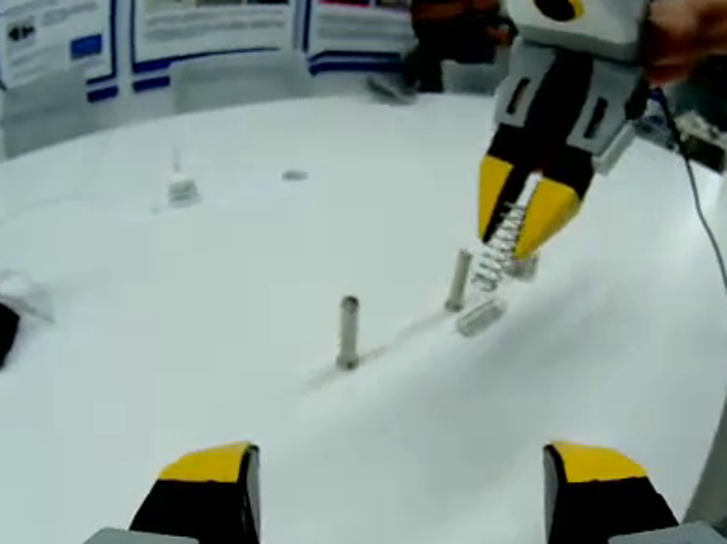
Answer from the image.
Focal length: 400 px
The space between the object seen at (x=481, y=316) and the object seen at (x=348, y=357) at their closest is 3.8in.
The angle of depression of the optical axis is 35°.
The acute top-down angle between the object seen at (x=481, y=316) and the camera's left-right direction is 38°.
